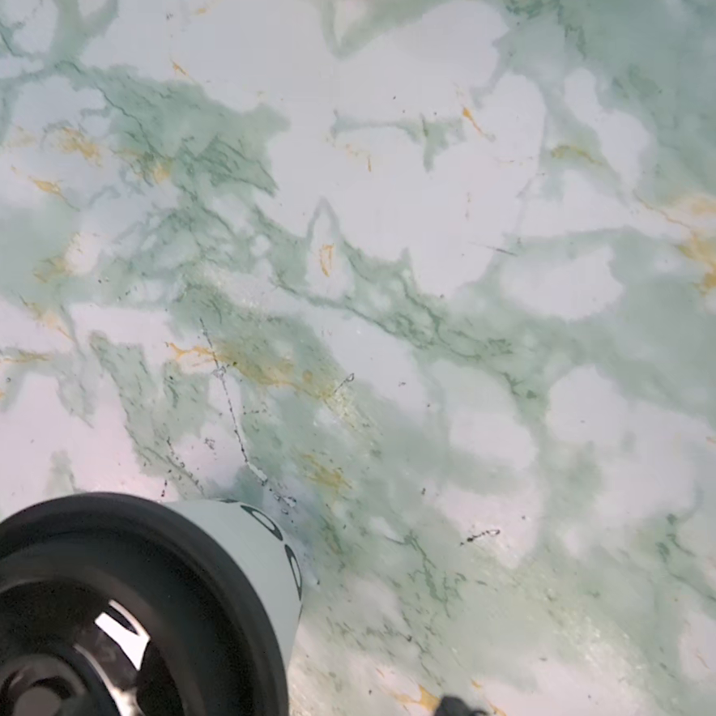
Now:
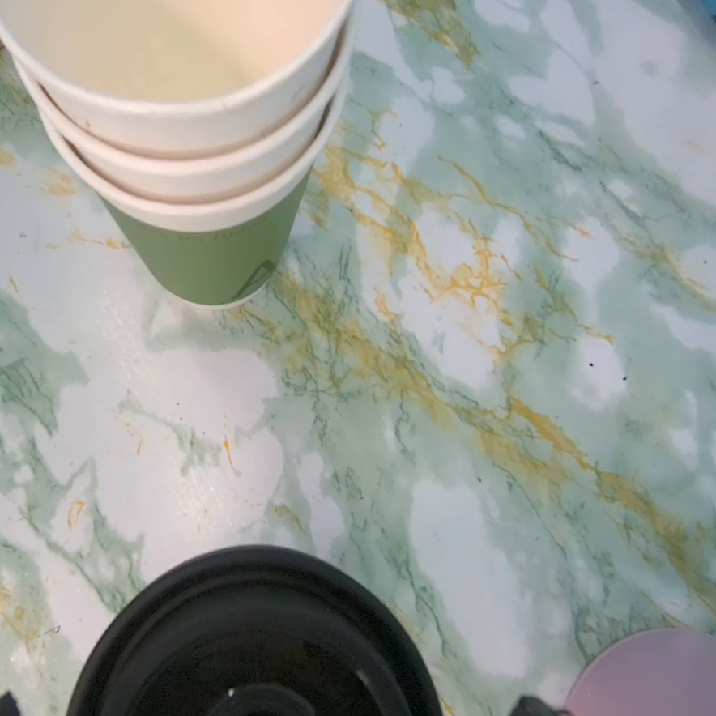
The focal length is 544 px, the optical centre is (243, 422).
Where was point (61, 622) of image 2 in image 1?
[352, 369]
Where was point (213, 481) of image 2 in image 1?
[465, 159]
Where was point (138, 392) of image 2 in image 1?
[348, 106]
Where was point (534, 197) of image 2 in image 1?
out of view
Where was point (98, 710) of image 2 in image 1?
moved
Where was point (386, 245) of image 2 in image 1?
out of view
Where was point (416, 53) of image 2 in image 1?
out of view
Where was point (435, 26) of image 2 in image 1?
out of view
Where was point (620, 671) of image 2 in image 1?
out of view
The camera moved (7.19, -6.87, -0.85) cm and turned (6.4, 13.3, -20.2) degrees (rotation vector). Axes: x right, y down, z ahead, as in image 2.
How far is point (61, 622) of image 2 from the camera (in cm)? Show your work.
Match in image 1: (352, 369)
Lens distortion: small, but non-square pixels can throw off triangulation
Depth ≈ 23.3 cm
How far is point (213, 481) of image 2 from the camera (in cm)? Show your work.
Match in image 1: (465, 159)
Lens distortion: small, but non-square pixels can throw off triangulation
Depth ≈ 24.3 cm
